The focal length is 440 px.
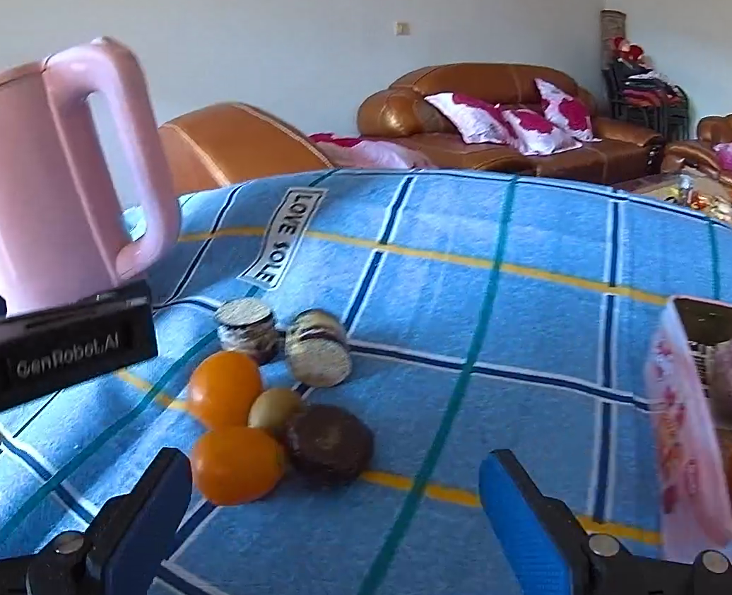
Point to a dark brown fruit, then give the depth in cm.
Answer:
(329, 444), 16.6 cm

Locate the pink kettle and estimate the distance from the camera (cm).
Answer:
(60, 187), 22.7 cm

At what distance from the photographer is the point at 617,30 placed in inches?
120.80

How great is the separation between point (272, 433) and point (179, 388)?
0.275 ft

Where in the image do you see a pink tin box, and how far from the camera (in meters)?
[682,450], 0.134 meters

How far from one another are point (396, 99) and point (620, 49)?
240.8 cm

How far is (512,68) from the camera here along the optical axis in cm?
256.3

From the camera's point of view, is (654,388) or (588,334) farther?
(588,334)

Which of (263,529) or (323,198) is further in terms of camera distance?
(323,198)

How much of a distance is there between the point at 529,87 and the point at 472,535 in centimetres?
306.4

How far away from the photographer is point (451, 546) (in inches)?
5.53

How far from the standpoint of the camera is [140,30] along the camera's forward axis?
1606mm

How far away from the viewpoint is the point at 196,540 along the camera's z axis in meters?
0.146

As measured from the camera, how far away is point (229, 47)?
1887 mm

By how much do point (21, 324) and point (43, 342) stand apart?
0.010 metres

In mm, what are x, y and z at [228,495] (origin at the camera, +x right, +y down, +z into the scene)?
(-54, 78, 153)

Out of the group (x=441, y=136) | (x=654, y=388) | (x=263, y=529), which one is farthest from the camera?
(x=441, y=136)

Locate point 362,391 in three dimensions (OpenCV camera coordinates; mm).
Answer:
(-2, 48, 220)

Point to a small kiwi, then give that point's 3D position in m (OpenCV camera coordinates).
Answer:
(273, 407), at (-0.041, 0.048, 0.185)

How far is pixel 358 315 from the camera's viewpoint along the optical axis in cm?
27.0

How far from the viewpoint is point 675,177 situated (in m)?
1.581
